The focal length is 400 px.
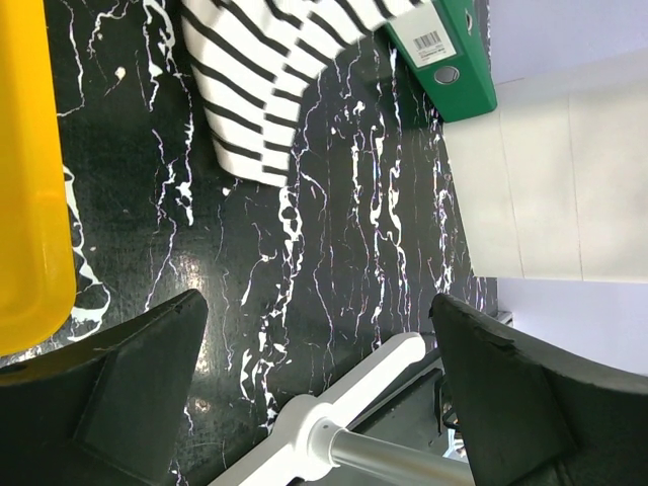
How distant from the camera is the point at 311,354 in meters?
0.333

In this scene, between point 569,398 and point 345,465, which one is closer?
point 569,398

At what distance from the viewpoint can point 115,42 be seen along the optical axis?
209mm

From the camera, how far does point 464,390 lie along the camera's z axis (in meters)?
0.116

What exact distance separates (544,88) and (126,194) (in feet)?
1.742

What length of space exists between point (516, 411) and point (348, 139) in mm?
322

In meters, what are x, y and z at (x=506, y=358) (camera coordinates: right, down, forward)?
(0.042, 0.026, 0.090)

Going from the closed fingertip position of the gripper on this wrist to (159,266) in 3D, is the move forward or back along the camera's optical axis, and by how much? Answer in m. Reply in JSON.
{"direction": "forward", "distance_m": 0.080}

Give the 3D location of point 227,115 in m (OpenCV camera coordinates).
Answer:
(-0.060, -0.080, 0.239)

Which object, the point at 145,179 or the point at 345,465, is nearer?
the point at 145,179

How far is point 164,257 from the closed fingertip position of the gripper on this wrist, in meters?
0.124

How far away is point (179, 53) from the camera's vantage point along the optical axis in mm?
238

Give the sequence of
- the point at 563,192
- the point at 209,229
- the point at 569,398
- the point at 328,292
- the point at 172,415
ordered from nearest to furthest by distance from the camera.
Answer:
the point at 569,398
the point at 172,415
the point at 209,229
the point at 328,292
the point at 563,192

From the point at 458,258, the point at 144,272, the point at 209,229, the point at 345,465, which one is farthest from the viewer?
the point at 458,258

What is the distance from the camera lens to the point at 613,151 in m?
0.453

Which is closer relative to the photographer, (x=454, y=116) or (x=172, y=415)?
(x=172, y=415)

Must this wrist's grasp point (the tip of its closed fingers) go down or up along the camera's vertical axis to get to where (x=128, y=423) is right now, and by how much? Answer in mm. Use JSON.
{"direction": "down", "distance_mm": 20}

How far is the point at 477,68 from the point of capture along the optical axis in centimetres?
45.7

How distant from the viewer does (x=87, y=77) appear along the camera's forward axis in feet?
0.651

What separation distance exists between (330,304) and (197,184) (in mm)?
163

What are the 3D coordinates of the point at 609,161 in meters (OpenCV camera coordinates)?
(0.334, -0.101, 0.460)

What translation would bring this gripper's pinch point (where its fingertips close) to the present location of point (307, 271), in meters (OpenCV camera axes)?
(-0.013, 0.002, 0.180)

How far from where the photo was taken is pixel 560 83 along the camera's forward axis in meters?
0.509

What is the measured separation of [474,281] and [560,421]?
2.046ft

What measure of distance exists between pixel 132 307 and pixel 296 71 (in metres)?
0.191

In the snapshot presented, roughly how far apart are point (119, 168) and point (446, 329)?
18.4 cm

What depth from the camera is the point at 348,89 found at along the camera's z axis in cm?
37.6
